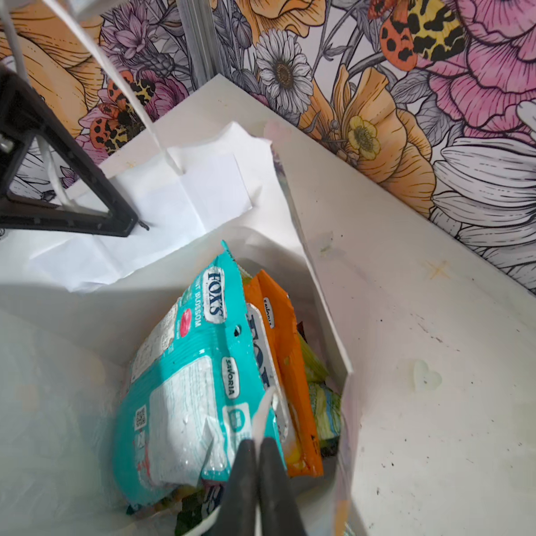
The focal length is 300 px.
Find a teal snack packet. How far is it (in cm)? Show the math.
Pixel: (189, 406)
Edges: (160, 499), (235, 262)
Apparent size = sqrt((235 - 160)**2 + (499 - 262)**2) = 249 px
Physical size ~ 15.3 cm
Distance = focal length * physical size / apparent size = 300 * 15.3 / 249 = 18.4 cm
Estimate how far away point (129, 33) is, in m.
0.473
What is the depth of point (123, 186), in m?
0.184
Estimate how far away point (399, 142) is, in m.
0.392
